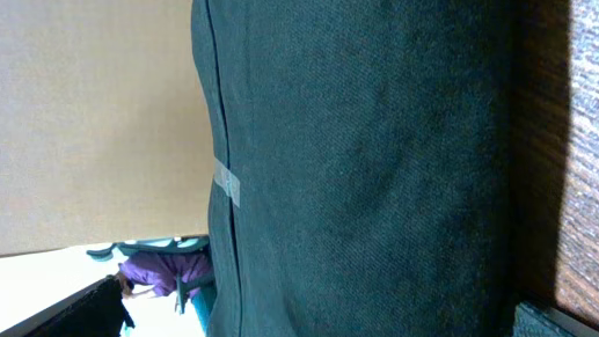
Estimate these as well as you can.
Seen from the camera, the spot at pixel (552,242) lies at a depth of 7.8 centimetres.
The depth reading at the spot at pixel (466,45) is 6.5 centimetres.
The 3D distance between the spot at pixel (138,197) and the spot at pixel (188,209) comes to 5.2 centimetres.
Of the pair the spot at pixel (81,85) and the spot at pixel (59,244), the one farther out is the spot at pixel (59,244).
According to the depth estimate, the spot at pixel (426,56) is 6.6 centimetres from the camera.
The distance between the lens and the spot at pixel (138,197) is 37.5 centimetres.
